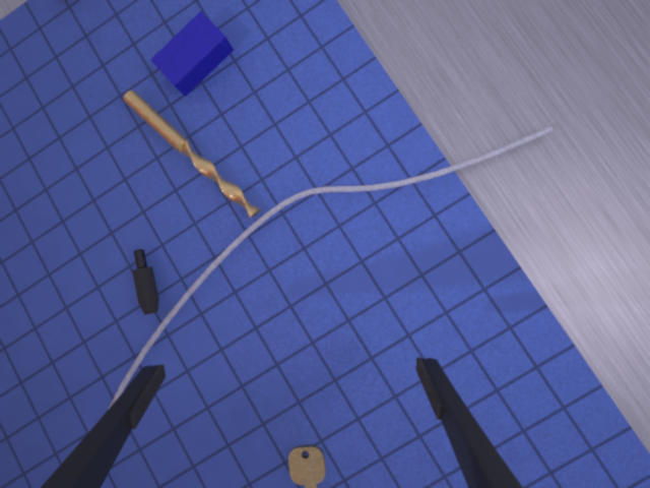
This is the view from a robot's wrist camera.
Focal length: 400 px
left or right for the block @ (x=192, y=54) left
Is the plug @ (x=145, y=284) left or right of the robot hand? left
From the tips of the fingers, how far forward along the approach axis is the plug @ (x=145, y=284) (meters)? 0.060 meters
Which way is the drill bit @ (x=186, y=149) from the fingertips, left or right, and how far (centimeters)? 6.1 centimeters left
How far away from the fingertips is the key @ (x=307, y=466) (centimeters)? 7.6 centimeters
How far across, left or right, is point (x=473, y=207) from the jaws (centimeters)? 9.3 centimeters right
